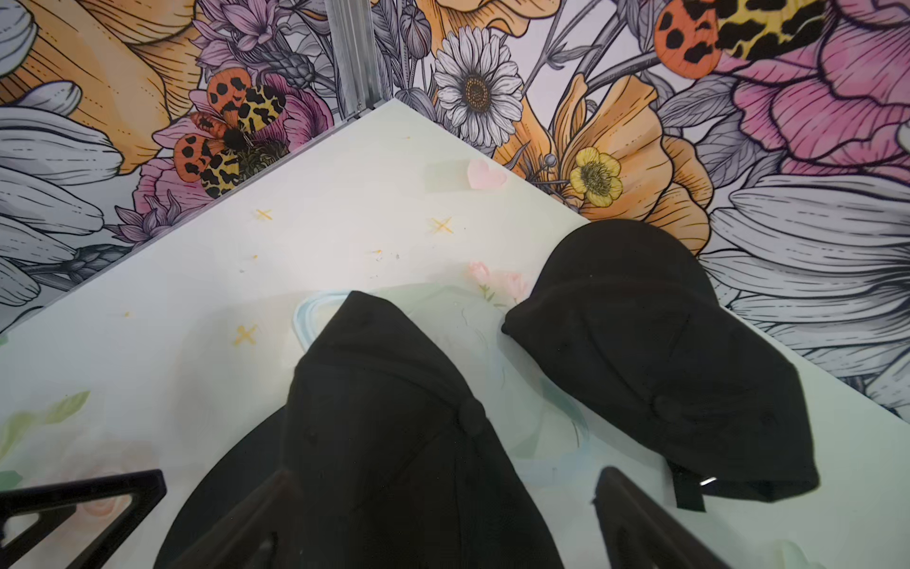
The black cap at pixel [621, 325] lies ahead of the gripper tips, along the gripper axis, by 13 cm.
The horizontal offset in the image from the tool tip to the black cap at pixel [621, 325] is 12 cm right.
